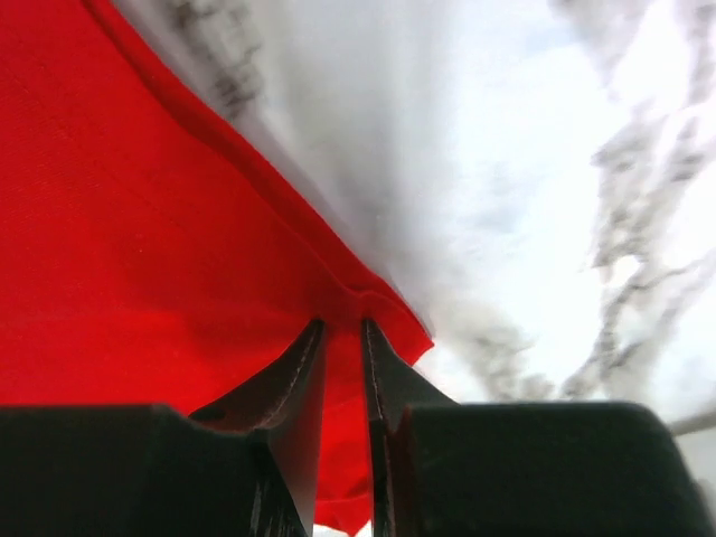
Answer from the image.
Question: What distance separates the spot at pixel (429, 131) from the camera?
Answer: approximately 11.5 cm

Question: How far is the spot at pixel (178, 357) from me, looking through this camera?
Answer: approximately 15.1 cm

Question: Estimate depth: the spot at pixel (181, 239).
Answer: approximately 12.5 cm

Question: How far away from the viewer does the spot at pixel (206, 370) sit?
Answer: approximately 15.7 cm

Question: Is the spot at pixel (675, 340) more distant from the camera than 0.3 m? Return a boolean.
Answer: false

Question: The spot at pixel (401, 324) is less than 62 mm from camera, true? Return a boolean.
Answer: false

